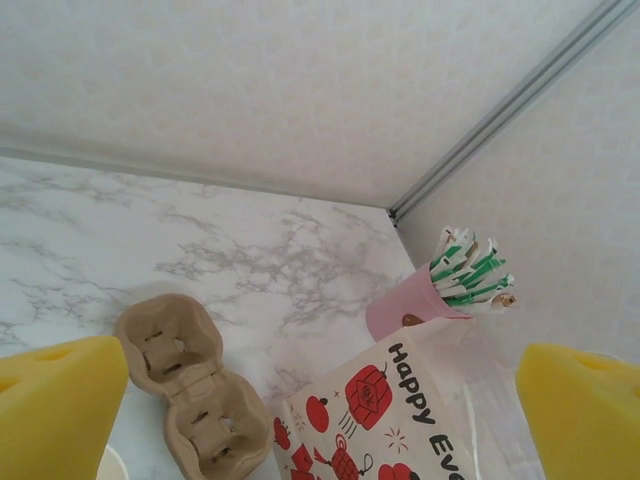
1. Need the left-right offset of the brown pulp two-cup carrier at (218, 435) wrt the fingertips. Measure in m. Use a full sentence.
The horizontal offset in the image from the tool tip to the brown pulp two-cup carrier at (218, 435) is 0.117 m to the left.
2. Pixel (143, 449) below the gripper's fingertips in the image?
Yes.
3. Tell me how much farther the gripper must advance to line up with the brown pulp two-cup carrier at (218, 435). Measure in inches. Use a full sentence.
The gripper's remaining advance to be level with the brown pulp two-cup carrier at (218, 435) is 7.9 in.
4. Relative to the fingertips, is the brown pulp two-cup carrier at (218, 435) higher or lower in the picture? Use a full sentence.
The brown pulp two-cup carrier at (218, 435) is lower in the picture.
